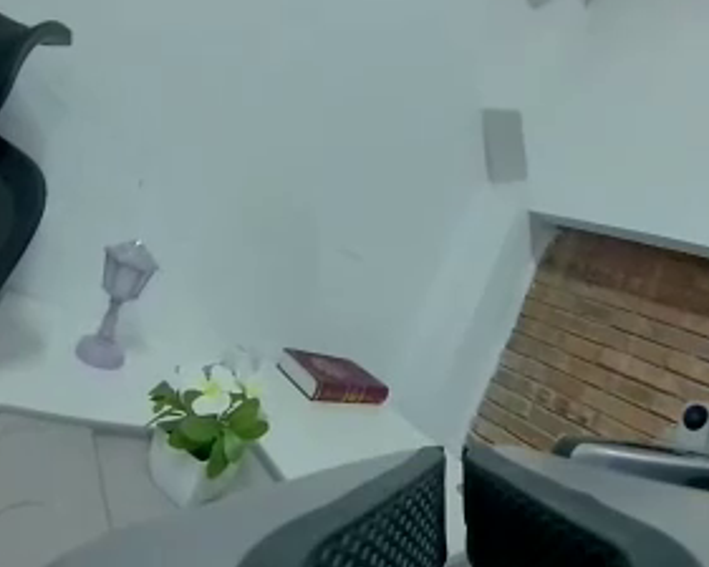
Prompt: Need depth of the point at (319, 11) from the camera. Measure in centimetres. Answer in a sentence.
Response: Measured from the camera, the point at (319, 11) is 70.0 cm away.

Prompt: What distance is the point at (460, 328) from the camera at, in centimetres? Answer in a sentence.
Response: The point at (460, 328) is at a depth of 102.8 cm.

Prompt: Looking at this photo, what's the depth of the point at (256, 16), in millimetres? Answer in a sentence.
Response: Seen from the camera, the point at (256, 16) lies at a depth of 646 mm.

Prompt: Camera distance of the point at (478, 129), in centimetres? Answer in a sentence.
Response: Measured from the camera, the point at (478, 129) is 102.8 cm away.

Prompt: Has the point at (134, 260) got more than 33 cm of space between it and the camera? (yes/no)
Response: Yes

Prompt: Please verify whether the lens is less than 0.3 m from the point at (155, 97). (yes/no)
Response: No

